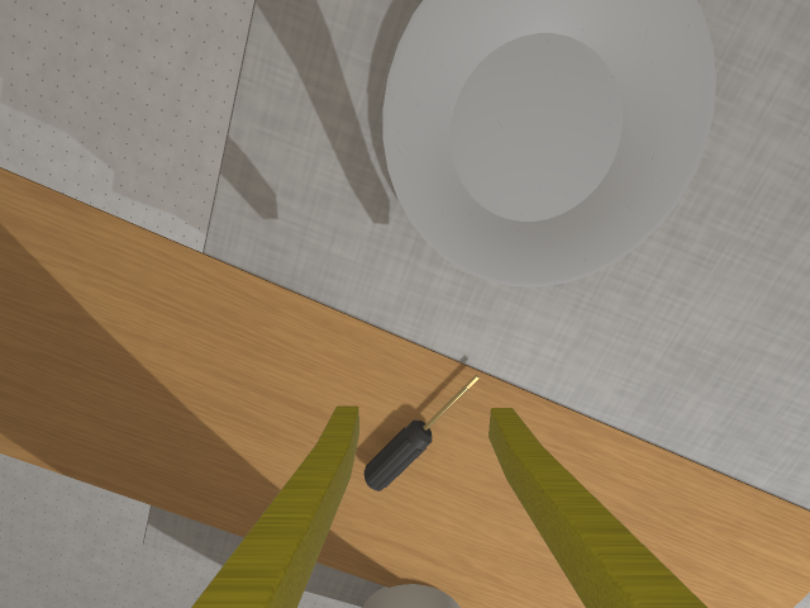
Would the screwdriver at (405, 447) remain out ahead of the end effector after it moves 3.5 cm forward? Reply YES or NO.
YES
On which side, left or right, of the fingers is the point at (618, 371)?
For the point at (618, 371), it's right.
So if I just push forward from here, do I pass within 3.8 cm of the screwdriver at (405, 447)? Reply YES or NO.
NO
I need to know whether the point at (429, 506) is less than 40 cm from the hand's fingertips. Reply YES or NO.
YES
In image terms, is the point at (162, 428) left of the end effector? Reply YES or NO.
YES
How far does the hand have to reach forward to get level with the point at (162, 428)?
Approximately 0.100 m.
